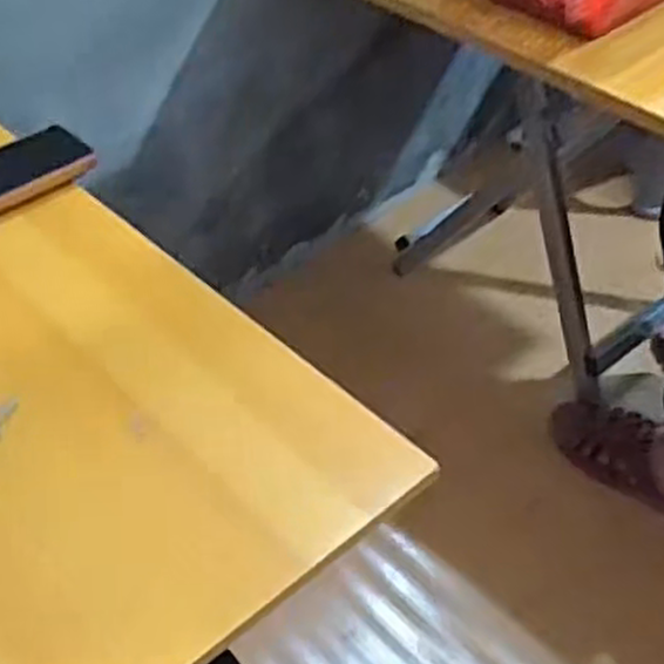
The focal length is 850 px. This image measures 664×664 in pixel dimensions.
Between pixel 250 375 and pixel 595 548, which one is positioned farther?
pixel 595 548

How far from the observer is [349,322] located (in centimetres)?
133.0

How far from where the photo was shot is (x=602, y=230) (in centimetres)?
148.7

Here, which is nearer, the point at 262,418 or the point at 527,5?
the point at 262,418

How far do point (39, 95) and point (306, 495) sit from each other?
616 mm

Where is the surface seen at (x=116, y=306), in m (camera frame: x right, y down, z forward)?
(-0.150, -0.018, 0.582)

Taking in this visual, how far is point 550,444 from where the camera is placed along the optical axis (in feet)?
3.804

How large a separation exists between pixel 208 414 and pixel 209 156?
2.168 ft

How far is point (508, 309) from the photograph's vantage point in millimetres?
1346

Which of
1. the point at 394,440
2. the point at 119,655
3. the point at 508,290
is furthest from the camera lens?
the point at 508,290

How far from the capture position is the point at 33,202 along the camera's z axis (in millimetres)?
653

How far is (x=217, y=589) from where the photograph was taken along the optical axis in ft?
1.434

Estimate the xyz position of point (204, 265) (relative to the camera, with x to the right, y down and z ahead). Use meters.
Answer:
(-0.180, -0.091, 1.196)

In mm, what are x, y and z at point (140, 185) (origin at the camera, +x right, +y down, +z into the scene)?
(-235, -176, 1041)

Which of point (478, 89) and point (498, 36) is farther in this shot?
point (478, 89)

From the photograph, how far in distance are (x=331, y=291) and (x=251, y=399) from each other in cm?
85.3

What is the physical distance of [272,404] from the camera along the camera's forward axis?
1.700ft

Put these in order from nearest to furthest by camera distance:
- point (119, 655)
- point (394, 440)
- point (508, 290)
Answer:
point (119, 655) < point (394, 440) < point (508, 290)

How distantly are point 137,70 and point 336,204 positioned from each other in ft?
1.471

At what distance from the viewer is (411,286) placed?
1.388m

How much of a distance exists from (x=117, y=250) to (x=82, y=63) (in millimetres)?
393

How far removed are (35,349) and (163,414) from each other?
11.6 cm

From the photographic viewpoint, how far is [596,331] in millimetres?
1302
